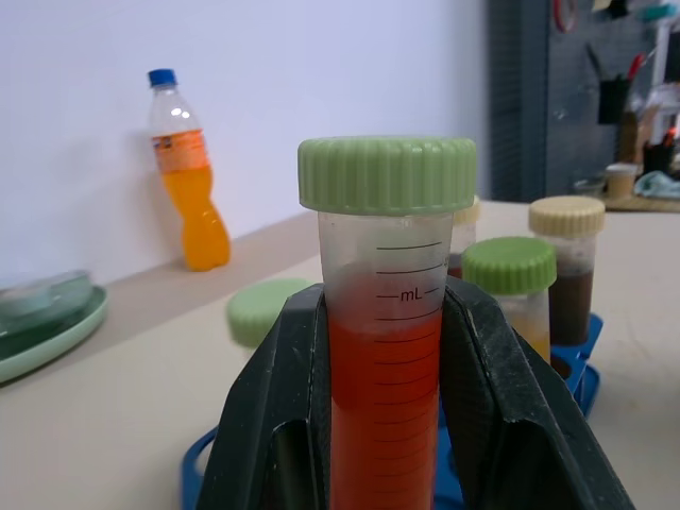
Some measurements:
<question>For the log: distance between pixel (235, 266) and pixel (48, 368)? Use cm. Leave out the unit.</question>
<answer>23.8</answer>
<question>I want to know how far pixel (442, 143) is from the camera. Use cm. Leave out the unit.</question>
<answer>6.8</answer>
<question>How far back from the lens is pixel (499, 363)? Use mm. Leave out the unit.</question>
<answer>65</answer>
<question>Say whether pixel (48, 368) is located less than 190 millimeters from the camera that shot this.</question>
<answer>No</answer>
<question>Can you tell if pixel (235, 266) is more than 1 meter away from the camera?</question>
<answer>No</answer>
